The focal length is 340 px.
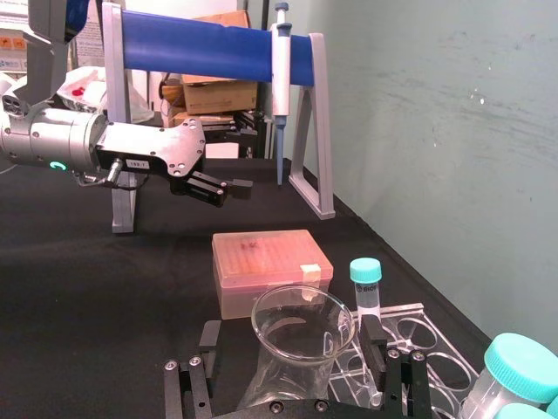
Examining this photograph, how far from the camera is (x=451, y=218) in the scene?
724 millimetres

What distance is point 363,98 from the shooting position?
1002mm

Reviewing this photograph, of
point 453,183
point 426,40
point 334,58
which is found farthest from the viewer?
point 334,58

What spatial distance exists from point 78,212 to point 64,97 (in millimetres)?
816

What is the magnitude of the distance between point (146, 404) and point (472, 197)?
65.9 cm

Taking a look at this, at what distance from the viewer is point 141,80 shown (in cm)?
247.1

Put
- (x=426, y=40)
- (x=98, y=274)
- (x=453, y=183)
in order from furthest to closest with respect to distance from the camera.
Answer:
(x=426, y=40) → (x=453, y=183) → (x=98, y=274)

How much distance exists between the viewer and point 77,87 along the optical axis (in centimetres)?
114.6

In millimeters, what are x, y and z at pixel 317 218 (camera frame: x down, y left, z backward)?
(13, -66, -564)

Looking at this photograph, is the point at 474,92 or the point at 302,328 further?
the point at 474,92

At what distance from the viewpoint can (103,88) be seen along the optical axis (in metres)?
1.171

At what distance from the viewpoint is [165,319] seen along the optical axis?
337 mm

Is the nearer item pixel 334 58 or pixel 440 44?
pixel 440 44

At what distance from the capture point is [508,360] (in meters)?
0.176

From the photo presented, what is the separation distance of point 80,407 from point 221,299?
13.7 centimetres

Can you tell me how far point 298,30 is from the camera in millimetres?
1413

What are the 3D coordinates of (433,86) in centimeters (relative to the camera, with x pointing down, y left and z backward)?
(-27.1, -34.2, -74.8)

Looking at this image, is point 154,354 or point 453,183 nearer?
point 154,354

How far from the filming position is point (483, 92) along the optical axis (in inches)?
25.05

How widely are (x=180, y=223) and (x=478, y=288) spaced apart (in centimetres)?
58.2

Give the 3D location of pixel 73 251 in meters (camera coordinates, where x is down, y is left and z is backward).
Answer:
(0.051, 0.249, -0.417)

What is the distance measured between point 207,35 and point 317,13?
0.975m

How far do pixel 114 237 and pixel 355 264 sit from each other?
0.342 m
